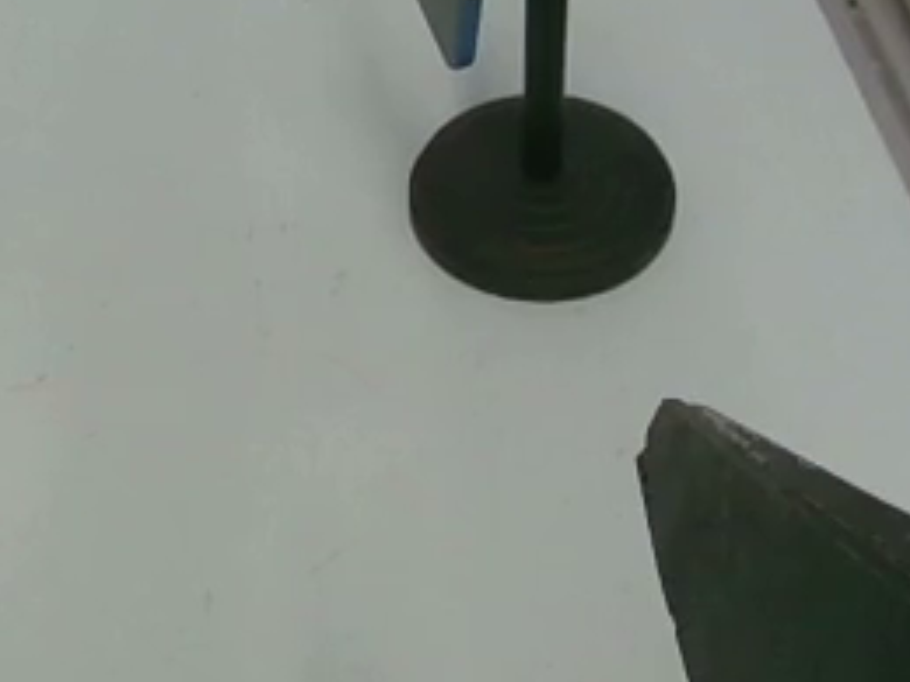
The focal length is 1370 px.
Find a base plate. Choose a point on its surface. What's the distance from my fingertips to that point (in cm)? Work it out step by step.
Where the fingertips would meet: pixel (246, 431), depth ≈ 14.9 cm
Base plate: pixel (579, 232), depth ≈ 55.3 cm
Ahead = object depth − fingertip depth = 55.3 − 14.9 = 40.4 cm
Right of the fingertips ≈ 13.1 cm
Down from the fingertips ≈ -3.5 cm
Straight-line distance = √(ahead² + right² + down²) = √(40.4² + 13.1² + (-3.5)²) = 42.6 cm
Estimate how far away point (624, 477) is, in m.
0.492
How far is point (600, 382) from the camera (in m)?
0.520
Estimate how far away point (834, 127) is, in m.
0.592
